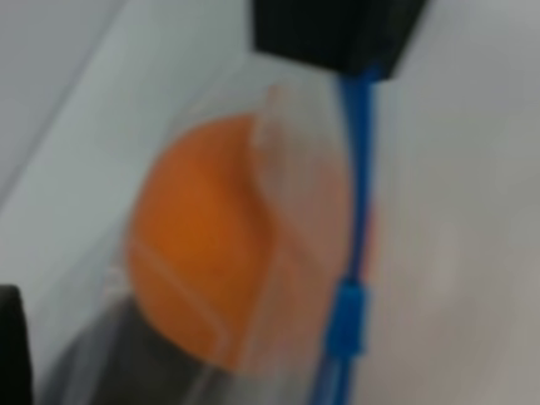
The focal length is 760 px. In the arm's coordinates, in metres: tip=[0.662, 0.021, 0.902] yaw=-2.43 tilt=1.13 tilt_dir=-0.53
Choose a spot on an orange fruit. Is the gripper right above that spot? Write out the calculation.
Orange fruit: at (207, 246)
Where the gripper would land: below the image
Offset right in the image: about -0.074 m
Offset up in the image: about 0.068 m
Image right, in the arm's axes = (cos(yaw), sin(yaw)) = (cos(-2.43), sin(-2.43)) = (-0.757, -0.653)
Image up, in the arm's axes = (-sin(yaw), cos(yaw)) = (0.653, -0.757)
Move = offset right * image right + offset up * image up = -0.074 * (-0.757, -0.653) + 0.068 * (0.653, -0.757) = (0.100, -0.003) m
Target = tip + move = (0.662, 0.021) + (0.100, -0.003) = (0.762, 0.018) m
Length of the move = sqrt(0.100^2 + (-0.003)^2) = 0.100 m
Lined up (within 0.02 m)? 0.100 >= 0.02, so no
